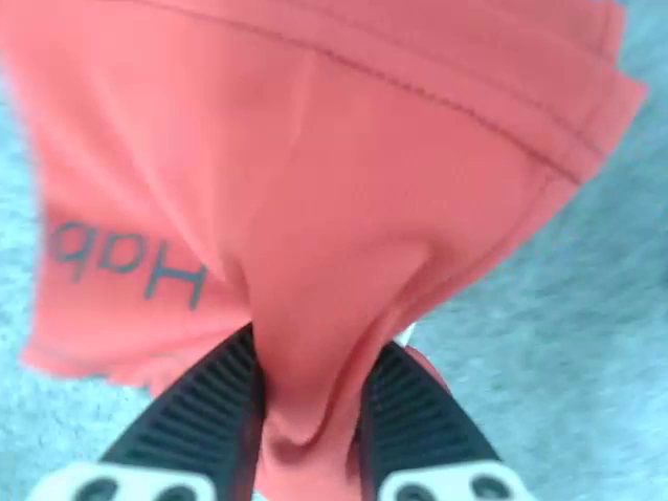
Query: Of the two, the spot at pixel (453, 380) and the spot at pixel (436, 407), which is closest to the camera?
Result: spot at pixel (436, 407)
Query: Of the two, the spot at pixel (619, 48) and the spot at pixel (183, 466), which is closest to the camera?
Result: spot at pixel (183, 466)
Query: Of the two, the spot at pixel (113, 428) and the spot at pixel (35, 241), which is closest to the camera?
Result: spot at pixel (35, 241)
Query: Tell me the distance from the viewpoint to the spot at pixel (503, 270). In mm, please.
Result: 174
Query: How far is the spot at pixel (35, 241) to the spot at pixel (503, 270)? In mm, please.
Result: 176
